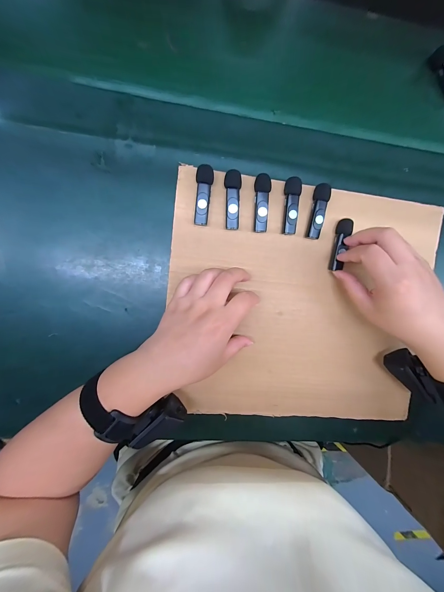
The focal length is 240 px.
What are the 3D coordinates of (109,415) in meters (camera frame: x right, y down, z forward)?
(-0.106, 0.112, 0.222)

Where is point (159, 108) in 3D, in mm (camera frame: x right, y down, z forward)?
(-71, -215, 270)

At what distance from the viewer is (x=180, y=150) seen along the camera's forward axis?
0.27 meters

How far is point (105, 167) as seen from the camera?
26.6 cm

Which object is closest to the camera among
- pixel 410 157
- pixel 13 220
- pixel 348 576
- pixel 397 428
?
pixel 348 576

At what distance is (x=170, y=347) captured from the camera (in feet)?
0.75

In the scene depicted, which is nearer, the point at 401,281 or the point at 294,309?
the point at 401,281

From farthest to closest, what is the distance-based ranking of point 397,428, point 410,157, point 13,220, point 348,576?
point 397,428 → point 410,157 → point 13,220 → point 348,576

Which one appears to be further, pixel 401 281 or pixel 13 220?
pixel 13 220

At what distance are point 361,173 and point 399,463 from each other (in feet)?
2.22

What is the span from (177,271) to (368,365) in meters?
0.29

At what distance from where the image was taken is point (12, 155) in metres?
0.25

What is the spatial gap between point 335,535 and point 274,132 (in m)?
0.41

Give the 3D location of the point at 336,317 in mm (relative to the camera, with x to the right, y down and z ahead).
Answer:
(152, 29, 312)

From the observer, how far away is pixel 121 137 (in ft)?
0.86

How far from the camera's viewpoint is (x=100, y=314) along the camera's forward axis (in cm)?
28.6

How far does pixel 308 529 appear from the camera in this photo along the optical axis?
0.680 ft

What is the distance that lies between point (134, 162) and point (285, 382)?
1.079ft

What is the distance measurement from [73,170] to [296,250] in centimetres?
27.3

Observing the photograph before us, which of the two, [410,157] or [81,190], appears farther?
[410,157]

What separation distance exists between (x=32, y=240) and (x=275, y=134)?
0.31 m

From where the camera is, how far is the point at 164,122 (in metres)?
0.27

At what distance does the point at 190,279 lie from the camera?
261 millimetres
